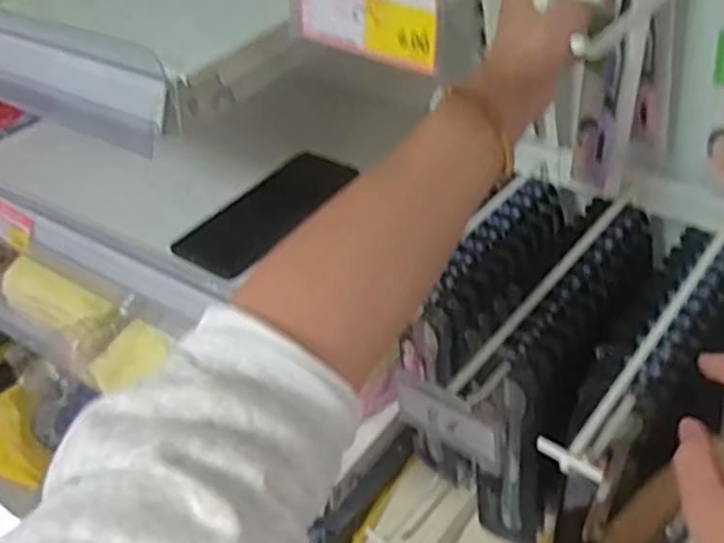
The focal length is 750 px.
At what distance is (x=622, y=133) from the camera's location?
20.49 inches

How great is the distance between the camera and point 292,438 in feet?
0.99

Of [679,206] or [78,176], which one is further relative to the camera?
[78,176]

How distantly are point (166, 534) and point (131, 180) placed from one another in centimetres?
77.7

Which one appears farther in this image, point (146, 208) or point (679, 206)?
point (146, 208)

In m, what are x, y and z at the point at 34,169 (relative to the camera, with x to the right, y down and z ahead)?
(-0.358, -0.115, 0.898)

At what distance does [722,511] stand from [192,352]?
22.6cm

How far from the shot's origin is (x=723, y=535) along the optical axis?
11.45 inches

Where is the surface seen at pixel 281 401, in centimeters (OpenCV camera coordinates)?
(-3.0, 5.1, 30.5)

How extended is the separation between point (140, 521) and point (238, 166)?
837 mm

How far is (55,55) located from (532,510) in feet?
1.67

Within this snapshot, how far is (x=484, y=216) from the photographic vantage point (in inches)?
24.27

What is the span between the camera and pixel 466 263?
0.60 meters

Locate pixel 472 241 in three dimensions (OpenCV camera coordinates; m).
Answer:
(0.092, -0.025, 0.609)

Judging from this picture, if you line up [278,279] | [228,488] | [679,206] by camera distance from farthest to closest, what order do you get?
[679,206], [278,279], [228,488]

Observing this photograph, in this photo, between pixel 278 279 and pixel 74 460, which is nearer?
pixel 74 460

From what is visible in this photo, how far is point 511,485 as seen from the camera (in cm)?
59.8

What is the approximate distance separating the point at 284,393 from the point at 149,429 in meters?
0.06

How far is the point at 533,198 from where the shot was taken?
25.60 inches

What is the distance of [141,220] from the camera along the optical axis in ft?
3.30

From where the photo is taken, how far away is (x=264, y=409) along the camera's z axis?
29.7 cm

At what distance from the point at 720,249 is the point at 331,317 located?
0.34 metres

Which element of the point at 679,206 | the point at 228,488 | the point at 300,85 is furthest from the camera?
the point at 300,85
